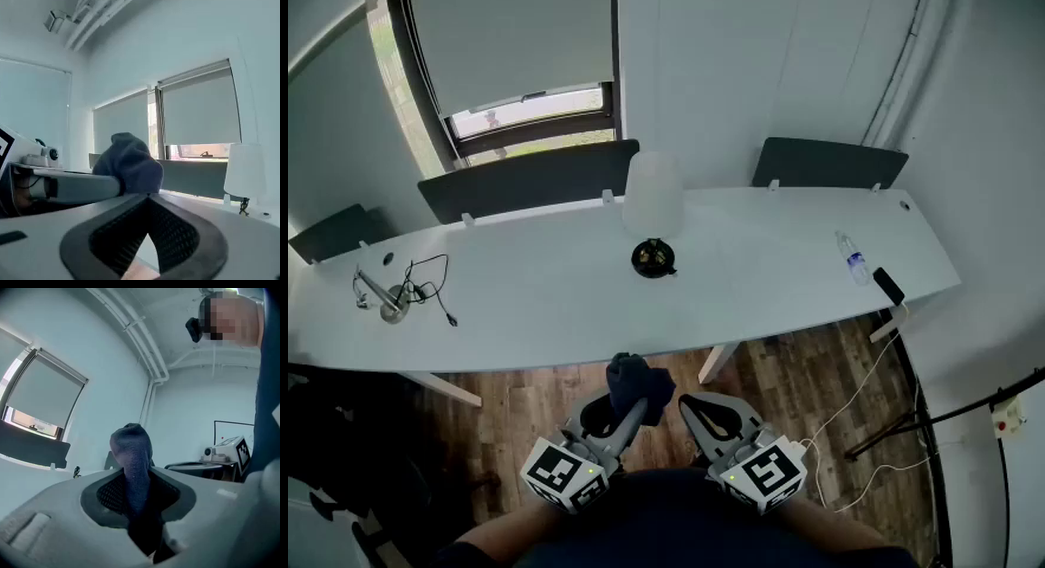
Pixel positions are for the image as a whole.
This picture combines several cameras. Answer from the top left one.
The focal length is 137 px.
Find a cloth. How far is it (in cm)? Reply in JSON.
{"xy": [127, 163], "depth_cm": 14.5}
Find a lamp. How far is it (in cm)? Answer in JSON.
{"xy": [244, 170], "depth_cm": 41.6}
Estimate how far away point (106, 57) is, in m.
1.813
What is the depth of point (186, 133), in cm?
120.9
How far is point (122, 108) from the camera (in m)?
1.736
